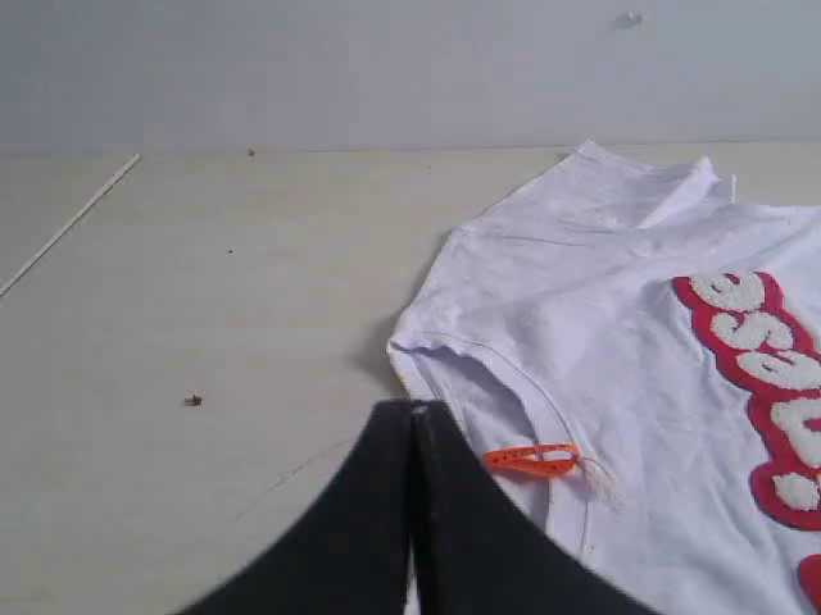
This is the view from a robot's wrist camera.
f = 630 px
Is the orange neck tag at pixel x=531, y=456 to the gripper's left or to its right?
Right

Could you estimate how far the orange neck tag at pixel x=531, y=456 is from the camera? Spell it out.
Thirty-two centimetres

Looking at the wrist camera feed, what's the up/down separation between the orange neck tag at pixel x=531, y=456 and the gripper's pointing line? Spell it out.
Down: thirteen centimetres

